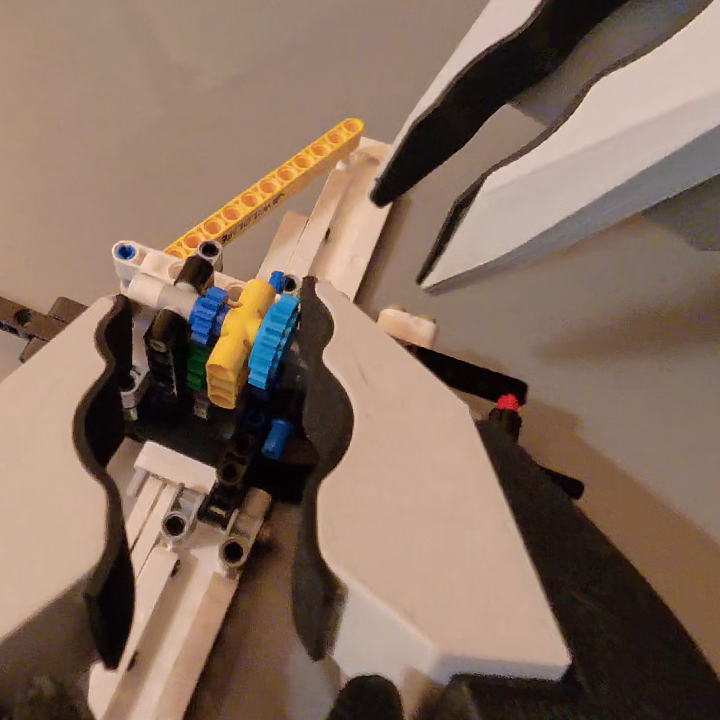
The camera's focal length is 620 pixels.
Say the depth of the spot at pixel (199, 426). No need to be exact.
About 16 cm.
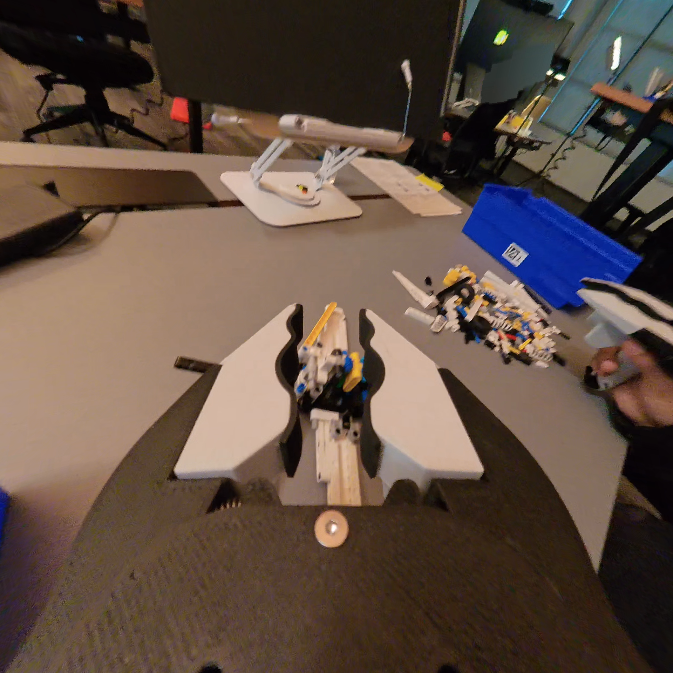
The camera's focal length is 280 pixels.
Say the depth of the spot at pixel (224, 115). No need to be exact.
About 29 cm.
